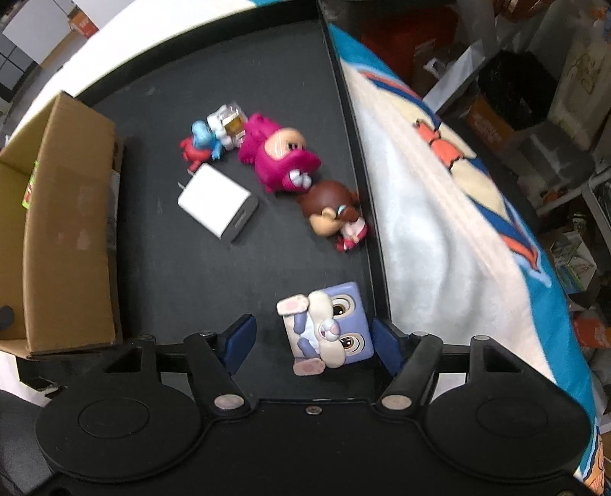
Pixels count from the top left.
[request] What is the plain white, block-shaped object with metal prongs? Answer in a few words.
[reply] A plug-in charger
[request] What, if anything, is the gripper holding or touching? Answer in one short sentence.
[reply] A purple rabbit cube sits between the gripper's open fingers, but it does not look firmly gripped.
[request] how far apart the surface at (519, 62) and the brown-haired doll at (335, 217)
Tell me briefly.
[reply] roughly 60.7 centimeters
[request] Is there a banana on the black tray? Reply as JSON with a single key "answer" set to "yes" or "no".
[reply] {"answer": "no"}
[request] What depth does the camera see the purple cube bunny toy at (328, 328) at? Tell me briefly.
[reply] The depth is 12.6 centimeters.
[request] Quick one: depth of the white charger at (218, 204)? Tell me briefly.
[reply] Roughly 18.2 centimeters from the viewpoint.
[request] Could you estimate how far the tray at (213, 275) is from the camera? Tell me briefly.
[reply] Maybe 19.9 centimeters.
